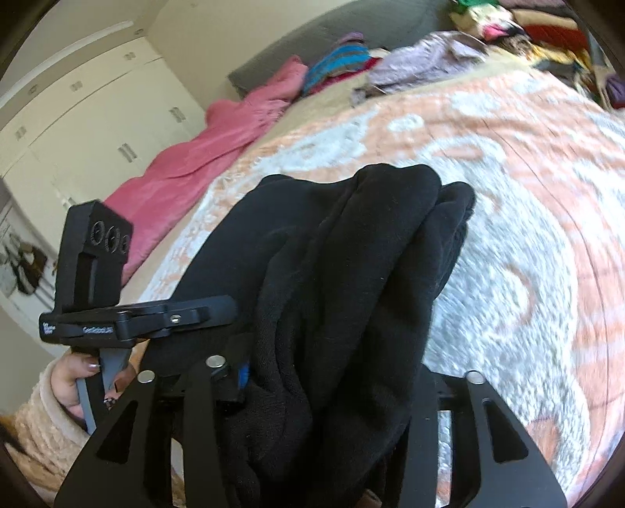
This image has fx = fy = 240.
The point at <148, 151>: less than 1 m from camera?
A) Yes B) No
B
How big is the depth gap between the point at <428, 157> and the point at <273, 436>?
A) 0.18 m B) 0.08 m
A
Estimate how far from the lens the point at <268, 220> is.
A) 0.79 m B) 1.61 m C) 0.39 m D) 0.19 m
D
How distant is the point at <148, 151> from the point at <268, 220>?
A) 2.61 m B) 4.12 m
A
